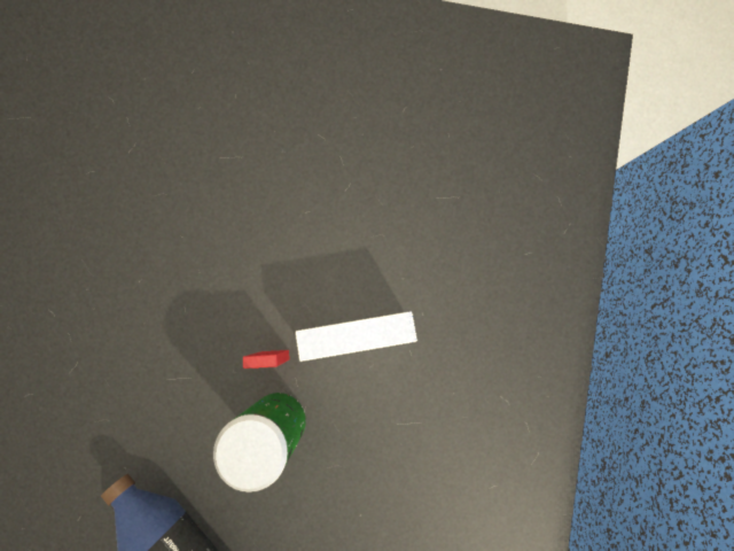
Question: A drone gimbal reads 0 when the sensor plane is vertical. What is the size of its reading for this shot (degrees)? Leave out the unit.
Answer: 84

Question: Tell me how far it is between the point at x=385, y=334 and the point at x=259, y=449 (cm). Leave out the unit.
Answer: 15.9

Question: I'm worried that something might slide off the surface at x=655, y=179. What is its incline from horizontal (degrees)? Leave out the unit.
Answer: 90

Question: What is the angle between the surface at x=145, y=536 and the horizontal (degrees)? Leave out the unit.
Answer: 21

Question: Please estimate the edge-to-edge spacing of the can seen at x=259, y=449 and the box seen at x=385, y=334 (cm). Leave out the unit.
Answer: 5.1

